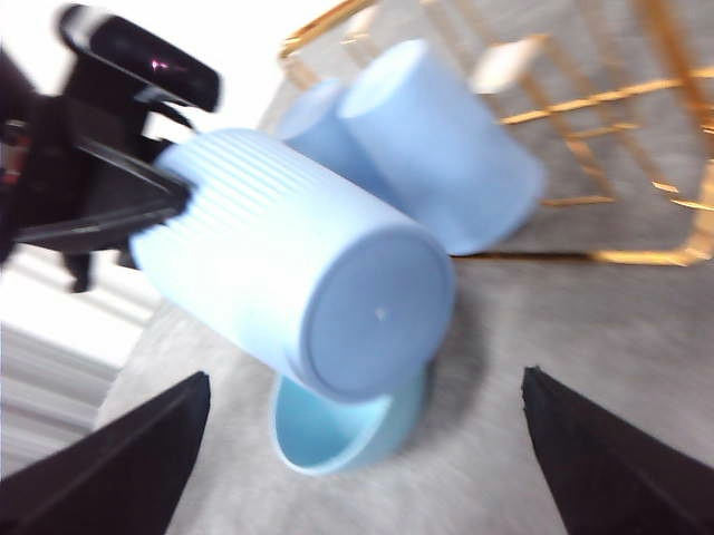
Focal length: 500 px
For the gripper to line itself up with the light-blue bowl seen at (324, 437), does it need to move left or right? Return JSON.
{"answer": "left"}

Please state how far the light-blue bowl seen at (324, 437) has to travel left/right, up/down and forward/back, in directions relative to the camera, to get to the blue cup seen at (310, 128). I need it in cm. No need to be exact. Use signs: + is right and up and forward. Return JSON.
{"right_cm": -1, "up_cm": 20, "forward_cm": -4}

